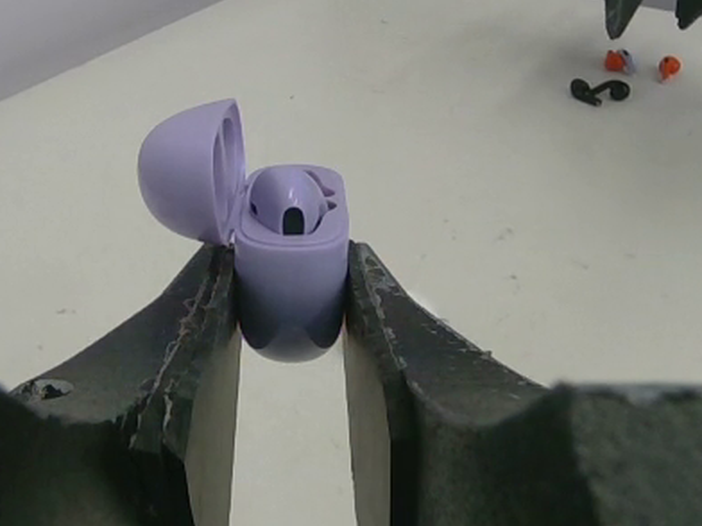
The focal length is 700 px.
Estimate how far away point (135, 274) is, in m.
0.437
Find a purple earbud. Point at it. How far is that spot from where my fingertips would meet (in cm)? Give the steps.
Where the fingertips would meet: at (293, 260), depth ≈ 14.9 cm
Purple earbud: at (282, 217), depth ≈ 12.1 cm
Forward = object depth − fingertip depth = 12.1 − 14.9 = -2.8 cm
Right of the fingertips ≈ -0.2 cm
Down from the fingertips ≈ -1.1 cm
Distance = √(forward² + right² + down²) = √((-2.8)² + (-0.2)² + (-1.1)²) = 3.0 cm
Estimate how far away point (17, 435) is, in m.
0.041
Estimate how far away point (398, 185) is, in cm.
49.2
